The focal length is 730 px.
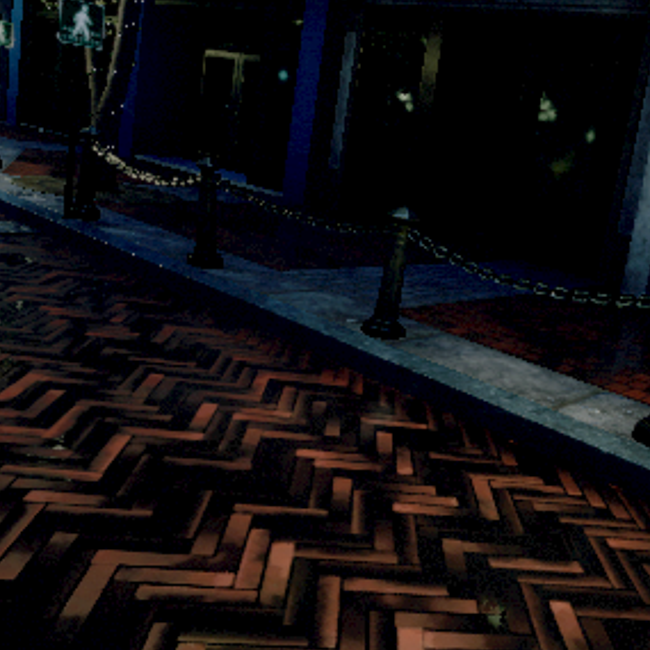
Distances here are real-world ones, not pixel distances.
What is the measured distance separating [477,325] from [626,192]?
360cm

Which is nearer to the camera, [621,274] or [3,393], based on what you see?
[3,393]

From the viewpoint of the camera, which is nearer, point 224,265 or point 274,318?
point 274,318

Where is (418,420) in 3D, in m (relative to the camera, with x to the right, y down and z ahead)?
(0.52, 0.50, 3.88)

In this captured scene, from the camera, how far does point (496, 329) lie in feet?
17.8

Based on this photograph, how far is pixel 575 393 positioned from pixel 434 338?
3.68 ft

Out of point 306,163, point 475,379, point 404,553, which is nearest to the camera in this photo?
point 404,553

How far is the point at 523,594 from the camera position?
2472 mm

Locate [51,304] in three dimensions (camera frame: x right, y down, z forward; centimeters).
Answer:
(-168, -16, 523)

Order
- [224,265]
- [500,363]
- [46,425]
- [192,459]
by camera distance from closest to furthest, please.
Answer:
1. [192,459]
2. [46,425]
3. [500,363]
4. [224,265]

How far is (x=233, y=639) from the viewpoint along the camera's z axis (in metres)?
2.22

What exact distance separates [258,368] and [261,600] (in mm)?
2139

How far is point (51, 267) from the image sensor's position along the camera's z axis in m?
6.19

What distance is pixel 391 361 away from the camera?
170 inches

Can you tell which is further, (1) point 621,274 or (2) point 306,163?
(2) point 306,163

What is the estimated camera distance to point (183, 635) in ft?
7.32

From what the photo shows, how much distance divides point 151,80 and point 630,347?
39.0 feet

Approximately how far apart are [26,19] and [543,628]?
18.9 m

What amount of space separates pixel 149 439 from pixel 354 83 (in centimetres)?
852

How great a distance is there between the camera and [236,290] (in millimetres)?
5517

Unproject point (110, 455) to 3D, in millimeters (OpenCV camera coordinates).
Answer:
(-809, 506, 3243)

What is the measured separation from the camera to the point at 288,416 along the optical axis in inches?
149

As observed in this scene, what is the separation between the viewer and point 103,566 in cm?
252
